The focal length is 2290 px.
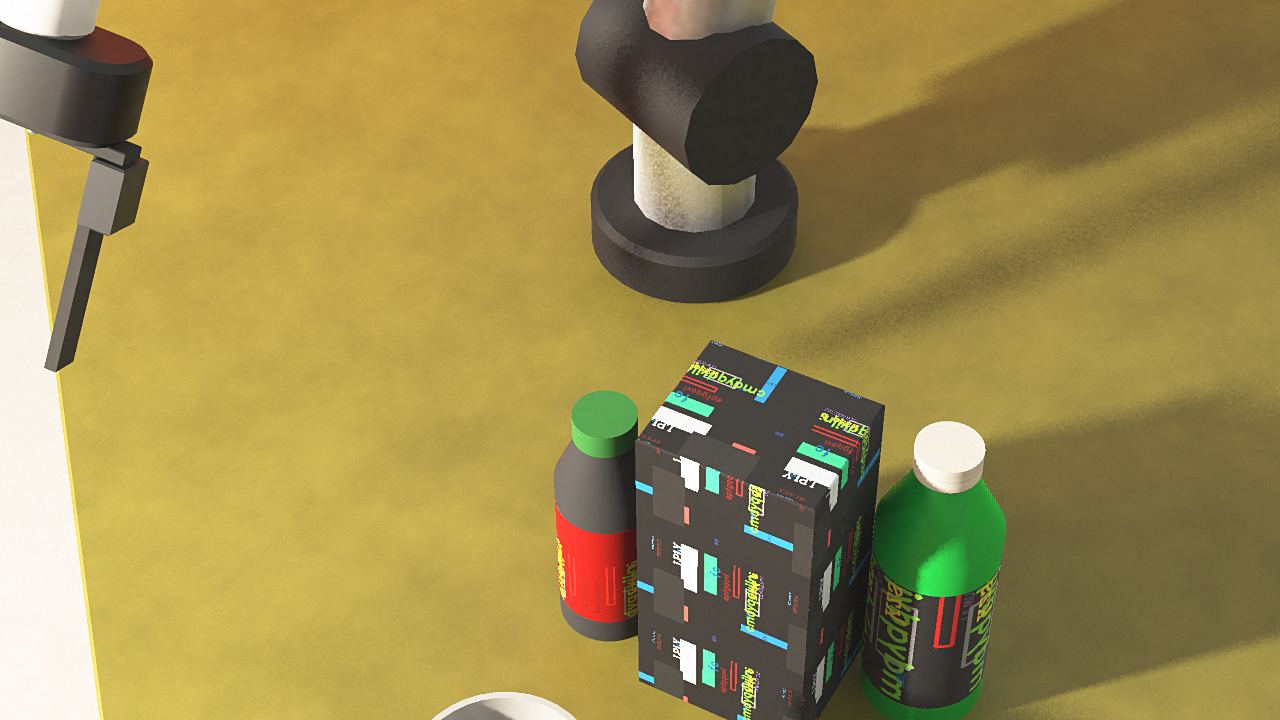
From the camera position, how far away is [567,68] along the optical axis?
4.682 ft

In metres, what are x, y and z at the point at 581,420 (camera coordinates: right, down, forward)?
(-0.026, 0.027, 1.028)

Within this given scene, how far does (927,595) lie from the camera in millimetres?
1003

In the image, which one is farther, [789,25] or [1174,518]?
[789,25]

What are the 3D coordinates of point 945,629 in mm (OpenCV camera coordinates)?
(136, 120, 1019)

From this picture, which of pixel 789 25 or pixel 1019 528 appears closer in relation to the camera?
pixel 1019 528

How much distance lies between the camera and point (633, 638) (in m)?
1.110

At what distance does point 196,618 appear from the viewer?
3.678ft

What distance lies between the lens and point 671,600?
103.4 cm

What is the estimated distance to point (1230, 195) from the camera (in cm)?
133.6

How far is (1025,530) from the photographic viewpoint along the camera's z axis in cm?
115.6

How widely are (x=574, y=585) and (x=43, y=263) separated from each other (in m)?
0.411

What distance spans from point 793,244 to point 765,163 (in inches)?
3.00

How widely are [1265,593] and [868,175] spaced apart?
36.2 centimetres

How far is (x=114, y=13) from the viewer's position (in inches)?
57.95

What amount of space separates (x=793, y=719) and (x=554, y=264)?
1.164 ft

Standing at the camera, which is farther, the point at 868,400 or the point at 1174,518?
the point at 1174,518

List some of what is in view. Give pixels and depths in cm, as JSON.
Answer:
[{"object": "bottle", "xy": [599, 518], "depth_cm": 104.5}]
